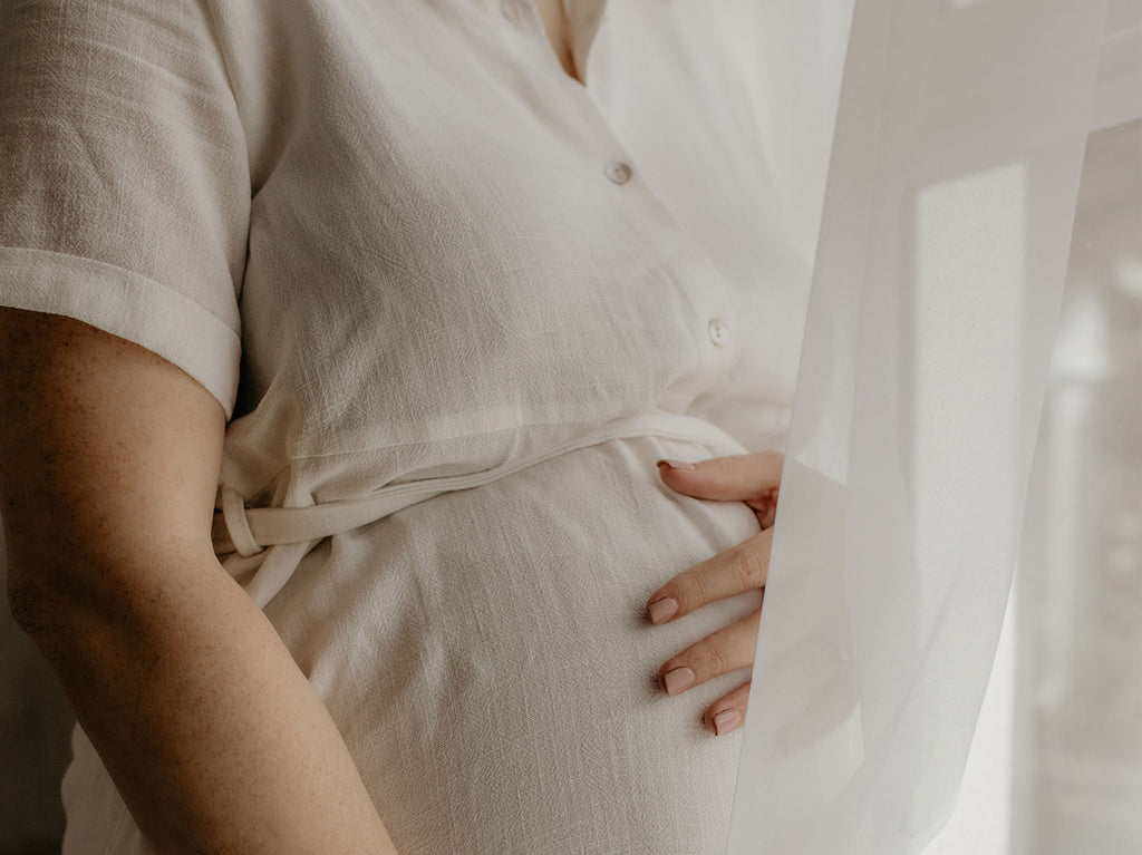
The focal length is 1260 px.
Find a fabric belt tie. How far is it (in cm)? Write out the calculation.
Position in the image: (403, 494)
Edges: (211, 535), (723, 430)
Apparent size = √((723 − 211)² + (535 − 430)²) = 523 px
Physical size ≈ 23.0 cm
Depth = focal length × physical size / apparent size = 1260 × 23.0 / 523 = 55.4 cm
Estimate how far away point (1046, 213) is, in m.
0.380
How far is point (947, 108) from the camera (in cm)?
39.6
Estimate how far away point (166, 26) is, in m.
0.516
